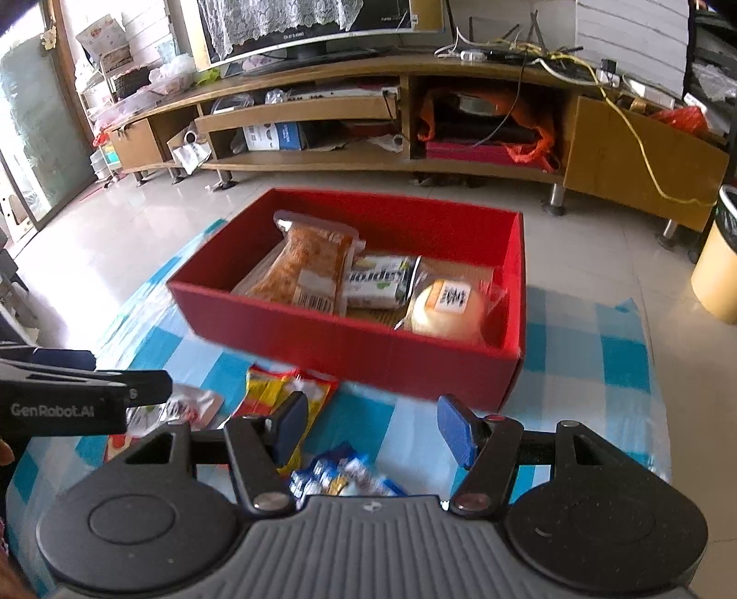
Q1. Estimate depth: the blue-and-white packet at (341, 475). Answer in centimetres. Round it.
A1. 20 cm

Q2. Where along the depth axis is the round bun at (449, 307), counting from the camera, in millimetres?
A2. 249 mm

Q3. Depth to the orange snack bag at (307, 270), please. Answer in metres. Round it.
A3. 0.29 m

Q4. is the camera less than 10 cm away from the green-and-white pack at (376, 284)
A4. Nope

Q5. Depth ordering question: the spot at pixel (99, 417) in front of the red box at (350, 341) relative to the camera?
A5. Yep

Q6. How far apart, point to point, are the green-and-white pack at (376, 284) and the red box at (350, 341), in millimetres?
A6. 97 mm

